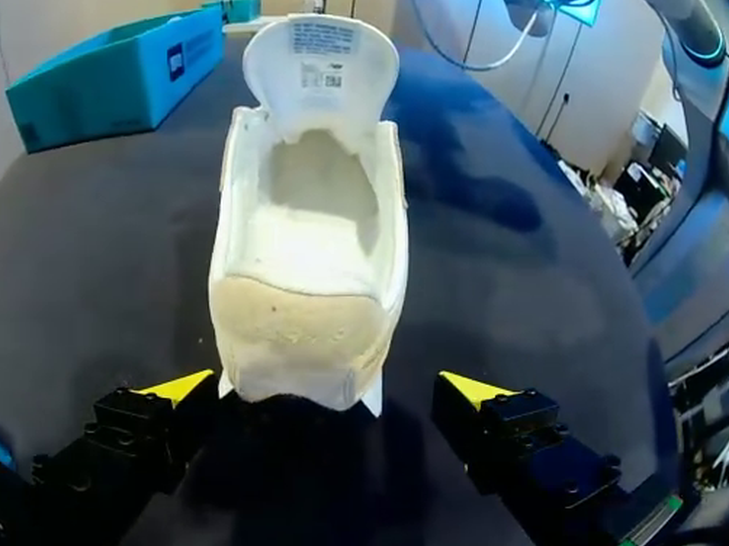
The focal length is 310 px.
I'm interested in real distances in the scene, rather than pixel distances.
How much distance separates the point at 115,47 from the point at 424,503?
518 mm

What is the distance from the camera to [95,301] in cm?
16.6

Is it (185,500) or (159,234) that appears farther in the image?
(159,234)

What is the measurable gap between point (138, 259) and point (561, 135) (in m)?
2.767

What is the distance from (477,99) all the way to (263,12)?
1958 mm

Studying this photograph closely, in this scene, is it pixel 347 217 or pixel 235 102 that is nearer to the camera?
pixel 347 217

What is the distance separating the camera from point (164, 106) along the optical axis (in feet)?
1.040

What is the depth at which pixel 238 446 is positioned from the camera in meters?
0.142

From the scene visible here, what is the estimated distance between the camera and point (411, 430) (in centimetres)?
16.7

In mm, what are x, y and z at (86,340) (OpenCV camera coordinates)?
(-195, 52, 148)

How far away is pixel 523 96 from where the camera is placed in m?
1.806

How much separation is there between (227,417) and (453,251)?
0.705 feet

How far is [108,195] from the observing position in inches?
9.04

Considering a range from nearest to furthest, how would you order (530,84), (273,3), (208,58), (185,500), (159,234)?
(185,500) < (159,234) < (208,58) < (273,3) < (530,84)

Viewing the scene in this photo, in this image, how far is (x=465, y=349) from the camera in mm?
206

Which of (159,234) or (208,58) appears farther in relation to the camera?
(208,58)

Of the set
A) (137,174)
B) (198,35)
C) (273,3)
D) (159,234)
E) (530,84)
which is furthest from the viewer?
(530,84)

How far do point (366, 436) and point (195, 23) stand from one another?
60.7cm

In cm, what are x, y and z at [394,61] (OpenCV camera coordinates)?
(1.7, -10.0, 12.2)

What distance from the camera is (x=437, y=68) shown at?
2.157 ft

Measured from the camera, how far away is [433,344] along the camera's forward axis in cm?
20.4

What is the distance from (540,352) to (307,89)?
251 millimetres

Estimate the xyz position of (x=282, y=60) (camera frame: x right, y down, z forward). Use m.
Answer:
(-0.039, -0.109, 0.126)
